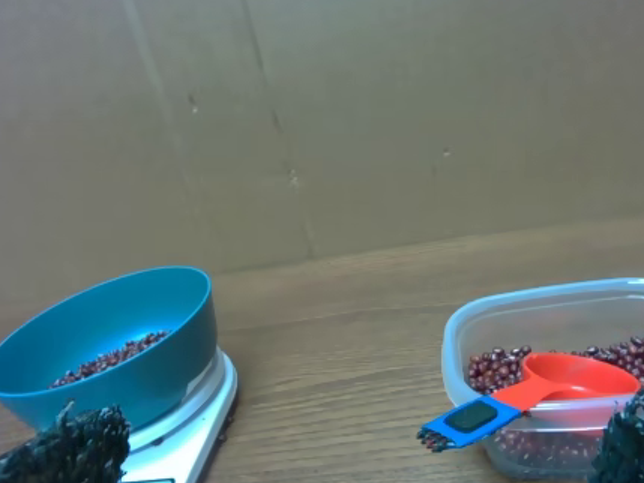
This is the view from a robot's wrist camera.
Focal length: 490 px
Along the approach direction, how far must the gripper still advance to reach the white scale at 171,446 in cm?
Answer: 18.7 centimetres
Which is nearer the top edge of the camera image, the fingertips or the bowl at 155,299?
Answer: The bowl at 155,299
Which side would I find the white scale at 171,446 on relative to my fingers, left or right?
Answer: Left
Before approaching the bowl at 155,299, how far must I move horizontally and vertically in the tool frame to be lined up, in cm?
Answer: Left: 19.6 centimetres / down: 14.8 centimetres
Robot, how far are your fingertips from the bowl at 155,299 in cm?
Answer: 40.0 centimetres
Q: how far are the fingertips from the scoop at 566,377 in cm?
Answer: 22.2 centimetres
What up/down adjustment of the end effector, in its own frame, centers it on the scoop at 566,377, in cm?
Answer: Down: 10.9 centimetres
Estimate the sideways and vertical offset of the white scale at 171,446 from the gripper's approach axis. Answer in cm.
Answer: Left: 14.1 centimetres / down: 19.6 centimetres
